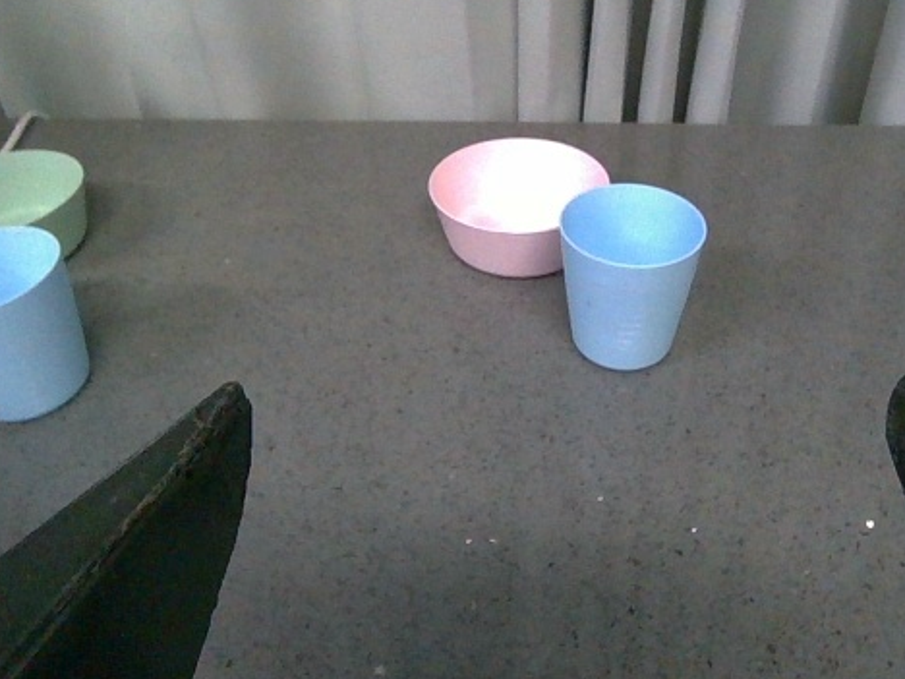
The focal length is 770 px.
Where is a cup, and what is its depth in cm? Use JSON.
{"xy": [633, 236], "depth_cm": 43.9}
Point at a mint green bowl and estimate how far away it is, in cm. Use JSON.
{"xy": [20, 188], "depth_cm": 56.6}
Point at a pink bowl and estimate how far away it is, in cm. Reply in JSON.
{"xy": [499, 190], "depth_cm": 56.1}
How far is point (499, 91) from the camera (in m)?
0.679
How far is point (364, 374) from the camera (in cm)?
42.4
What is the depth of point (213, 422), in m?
0.088
